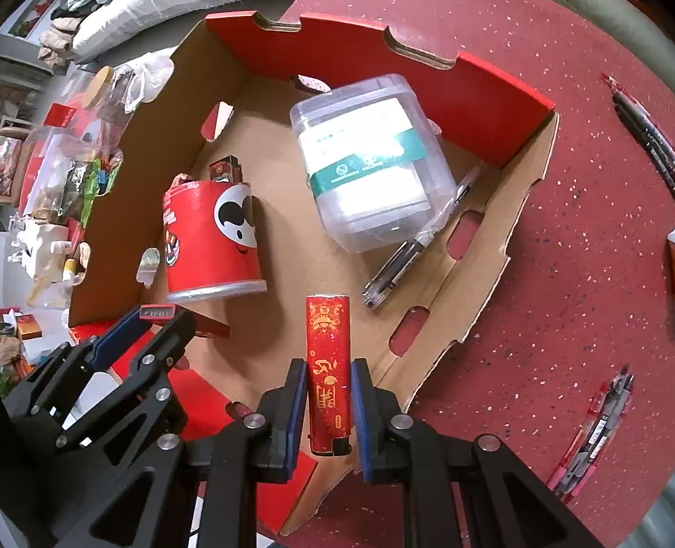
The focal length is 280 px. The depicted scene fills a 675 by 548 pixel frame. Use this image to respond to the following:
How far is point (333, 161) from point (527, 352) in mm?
184

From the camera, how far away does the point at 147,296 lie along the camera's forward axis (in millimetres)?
237

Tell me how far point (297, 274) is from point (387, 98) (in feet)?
0.433

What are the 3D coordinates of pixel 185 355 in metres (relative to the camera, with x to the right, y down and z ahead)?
(-0.140, 0.073, 0.227)

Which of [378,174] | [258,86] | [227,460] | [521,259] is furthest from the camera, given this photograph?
[258,86]

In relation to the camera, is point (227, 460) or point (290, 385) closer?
point (227, 460)

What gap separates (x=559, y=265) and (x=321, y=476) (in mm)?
233

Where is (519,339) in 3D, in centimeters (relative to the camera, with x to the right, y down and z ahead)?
(13.2, 4.5, 17.1)

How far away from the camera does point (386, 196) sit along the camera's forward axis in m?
0.121

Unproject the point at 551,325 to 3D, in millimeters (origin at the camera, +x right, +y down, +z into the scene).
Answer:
(160, 35, 165)

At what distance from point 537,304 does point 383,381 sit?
0.413ft

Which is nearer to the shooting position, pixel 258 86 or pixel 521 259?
pixel 521 259

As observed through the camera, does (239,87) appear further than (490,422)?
Yes

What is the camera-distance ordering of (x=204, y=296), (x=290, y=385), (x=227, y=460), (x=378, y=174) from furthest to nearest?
(x=204, y=296), (x=378, y=174), (x=290, y=385), (x=227, y=460)

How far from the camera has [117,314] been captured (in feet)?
0.705

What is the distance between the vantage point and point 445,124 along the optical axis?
6.41 inches

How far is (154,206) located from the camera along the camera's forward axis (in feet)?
0.687

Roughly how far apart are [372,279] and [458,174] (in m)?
0.096

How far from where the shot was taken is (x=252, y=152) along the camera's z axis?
0.692 ft

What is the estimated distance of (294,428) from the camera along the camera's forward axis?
75 mm

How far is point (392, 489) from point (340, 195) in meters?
0.234

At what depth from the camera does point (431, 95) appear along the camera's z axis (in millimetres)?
141

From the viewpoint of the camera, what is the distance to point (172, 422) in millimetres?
91
